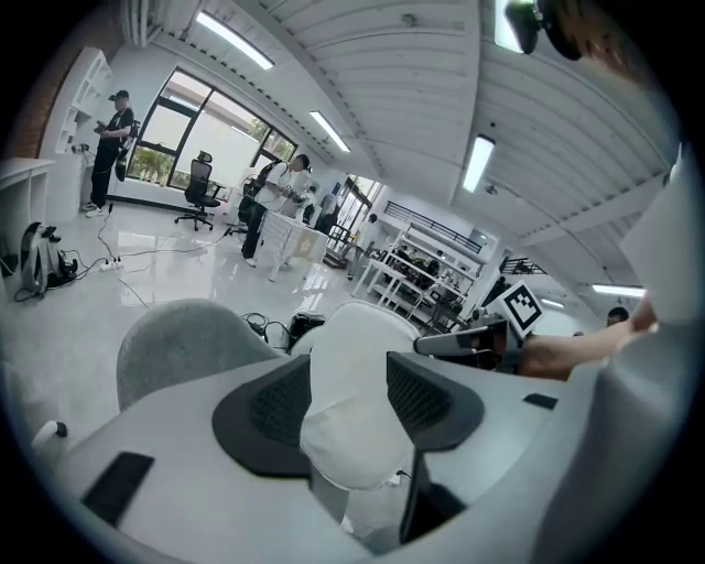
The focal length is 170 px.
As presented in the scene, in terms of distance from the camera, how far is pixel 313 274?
2962 millimetres

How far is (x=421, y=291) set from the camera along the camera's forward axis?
335.5 cm

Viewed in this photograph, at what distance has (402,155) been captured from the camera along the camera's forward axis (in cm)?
271.7

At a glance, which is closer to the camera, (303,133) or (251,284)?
(251,284)

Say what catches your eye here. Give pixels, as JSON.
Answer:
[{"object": "cushion", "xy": [353, 419]}]

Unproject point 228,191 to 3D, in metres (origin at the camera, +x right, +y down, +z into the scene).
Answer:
(-2.774, -1.993, 3.067)

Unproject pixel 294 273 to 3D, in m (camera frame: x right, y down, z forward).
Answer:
(-0.880, -0.069, 2.584)

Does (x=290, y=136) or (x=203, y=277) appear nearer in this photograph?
(x=203, y=277)

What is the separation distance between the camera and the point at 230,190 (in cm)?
308.3

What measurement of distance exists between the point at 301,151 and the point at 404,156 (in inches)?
108.66

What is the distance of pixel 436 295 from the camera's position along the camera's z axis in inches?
134.60

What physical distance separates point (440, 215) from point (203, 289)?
19.849 ft

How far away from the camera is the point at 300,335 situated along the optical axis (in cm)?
118.4

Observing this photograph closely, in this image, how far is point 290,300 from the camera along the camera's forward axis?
182.7 centimetres

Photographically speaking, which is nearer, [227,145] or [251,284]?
[251,284]

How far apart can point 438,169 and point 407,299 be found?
2.741 meters

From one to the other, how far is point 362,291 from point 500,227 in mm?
3375

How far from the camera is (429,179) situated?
3.029 m
